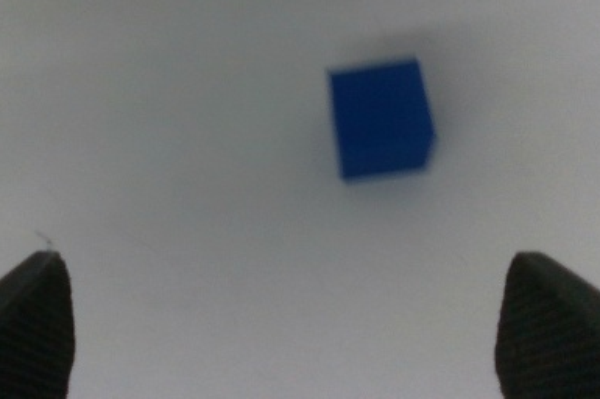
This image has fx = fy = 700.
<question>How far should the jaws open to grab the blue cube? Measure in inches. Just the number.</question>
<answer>2</answer>
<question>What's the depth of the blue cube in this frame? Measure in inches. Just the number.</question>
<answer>14</answer>
